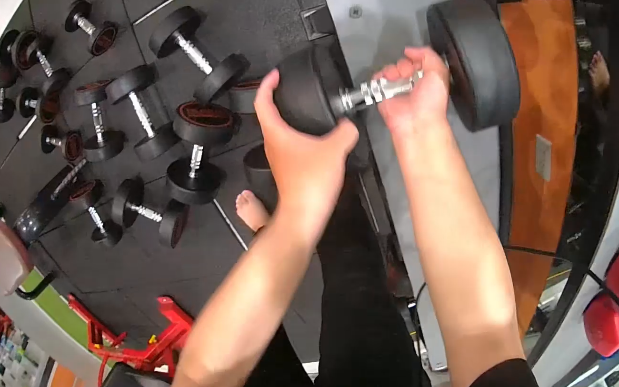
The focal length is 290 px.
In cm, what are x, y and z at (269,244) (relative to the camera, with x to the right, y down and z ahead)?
(-3.7, 4.6, 26.2)

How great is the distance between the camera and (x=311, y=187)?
10.68 inches

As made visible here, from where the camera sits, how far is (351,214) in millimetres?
542

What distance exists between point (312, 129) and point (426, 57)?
0.16 m

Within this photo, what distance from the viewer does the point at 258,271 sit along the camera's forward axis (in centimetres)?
25.9

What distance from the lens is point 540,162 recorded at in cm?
59.8

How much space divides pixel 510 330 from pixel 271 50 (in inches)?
31.05

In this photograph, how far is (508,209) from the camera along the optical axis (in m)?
0.51

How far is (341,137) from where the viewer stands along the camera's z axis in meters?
0.29

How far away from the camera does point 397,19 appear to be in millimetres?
353

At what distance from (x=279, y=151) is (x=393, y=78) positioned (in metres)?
0.17

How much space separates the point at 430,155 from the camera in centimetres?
27.6

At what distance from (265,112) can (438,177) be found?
18.6 centimetres

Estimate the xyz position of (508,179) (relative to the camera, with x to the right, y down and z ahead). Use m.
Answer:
(0.380, -0.020, 0.468)

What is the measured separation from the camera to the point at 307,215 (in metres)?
0.27

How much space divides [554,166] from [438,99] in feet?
1.78

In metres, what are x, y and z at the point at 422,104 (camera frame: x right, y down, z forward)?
(0.120, -0.095, 0.286)

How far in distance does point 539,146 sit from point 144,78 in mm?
1171
